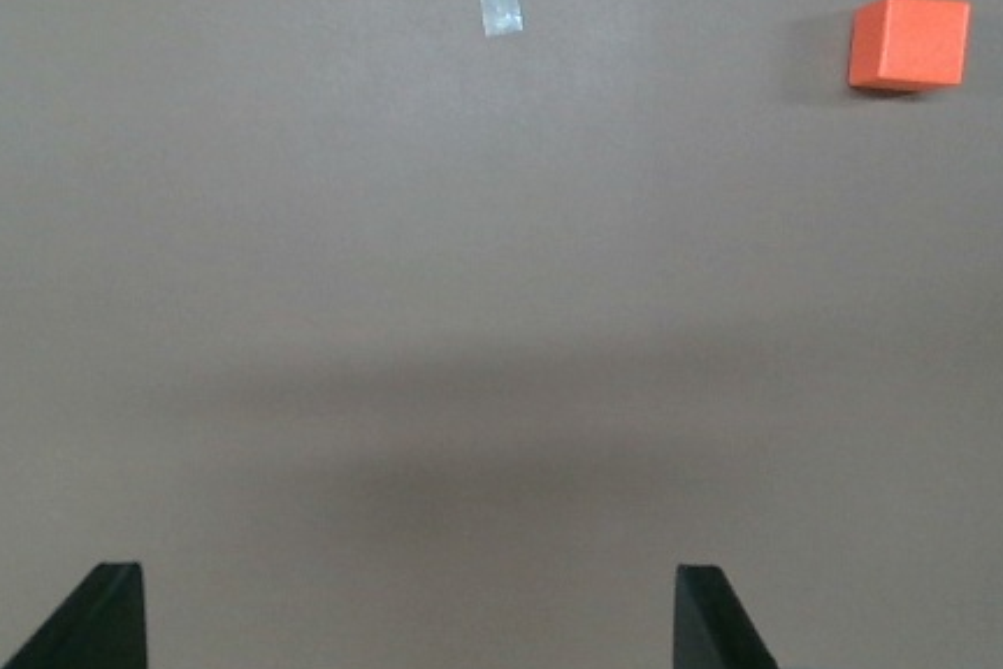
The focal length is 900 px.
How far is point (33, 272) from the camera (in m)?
0.588
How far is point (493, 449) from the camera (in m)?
0.595
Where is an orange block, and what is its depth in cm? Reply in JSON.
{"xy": [908, 36], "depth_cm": 51.5}
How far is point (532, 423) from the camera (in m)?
0.593
